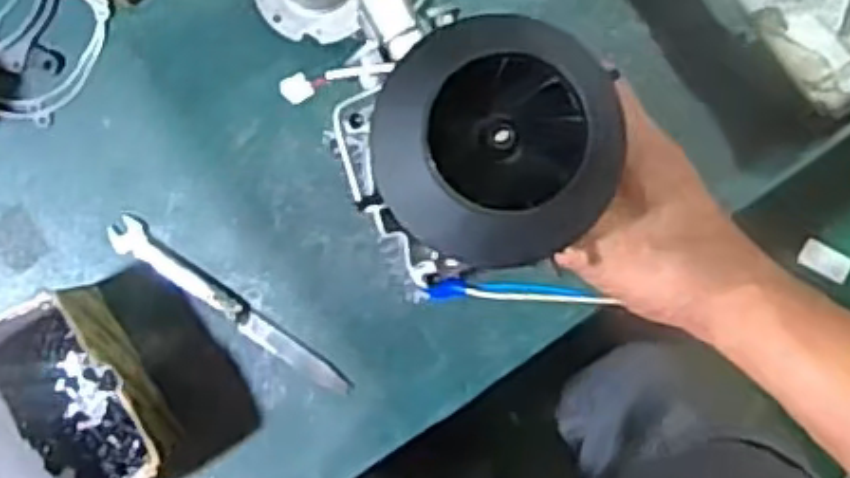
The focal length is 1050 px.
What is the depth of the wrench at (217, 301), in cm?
77.2
